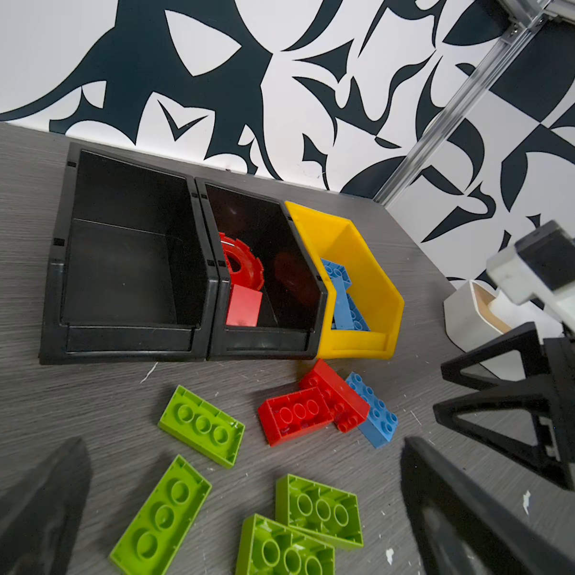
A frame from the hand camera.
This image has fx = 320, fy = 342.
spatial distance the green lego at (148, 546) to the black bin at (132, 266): 22 cm
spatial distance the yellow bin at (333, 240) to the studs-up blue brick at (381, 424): 23 cm
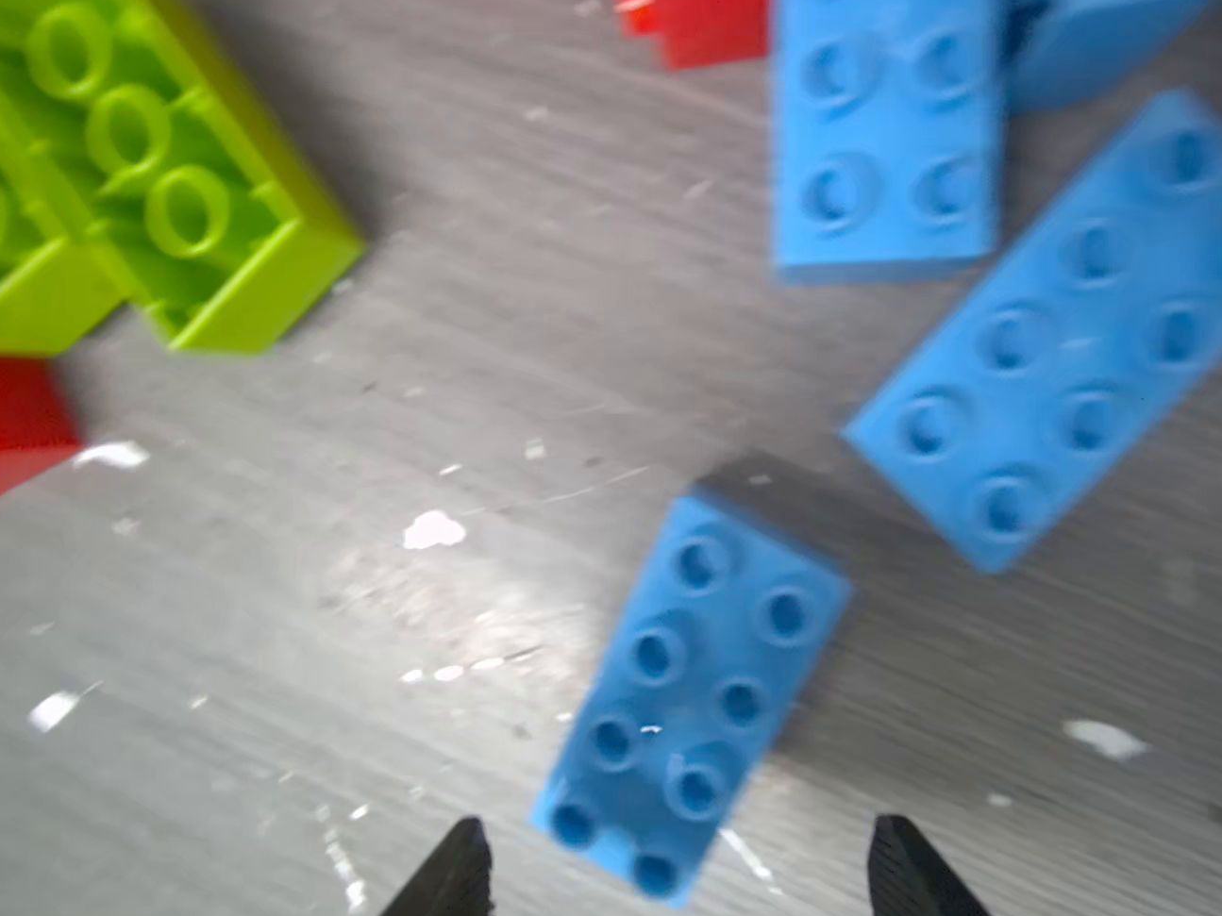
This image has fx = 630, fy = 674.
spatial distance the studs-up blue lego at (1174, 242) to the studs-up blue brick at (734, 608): 8 cm
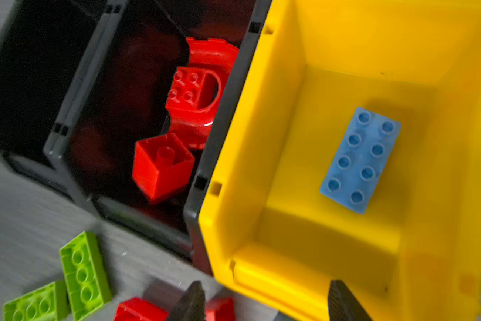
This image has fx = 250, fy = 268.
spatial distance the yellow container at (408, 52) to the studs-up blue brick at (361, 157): 7 cm
